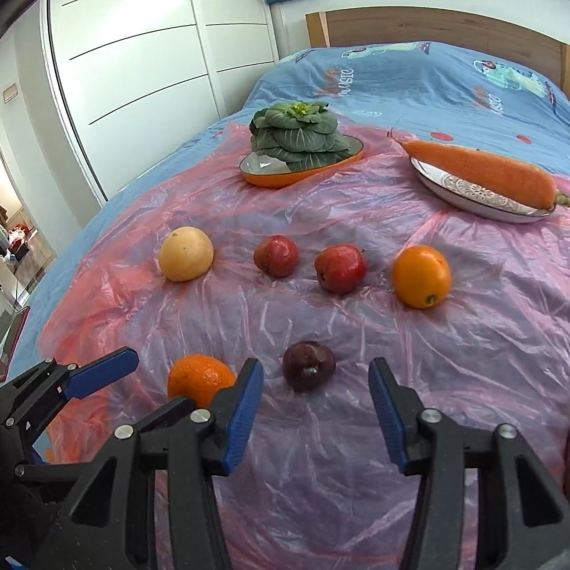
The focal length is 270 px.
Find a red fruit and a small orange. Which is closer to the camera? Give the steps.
Red fruit: at (341, 268), depth ≈ 17.6 cm
Small orange: at (422, 278), depth ≈ 15.6 cm
Comparison: 15.6 < 17.6
Answer: small orange
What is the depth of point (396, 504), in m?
0.094
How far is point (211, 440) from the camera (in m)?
0.069
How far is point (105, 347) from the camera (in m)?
0.172
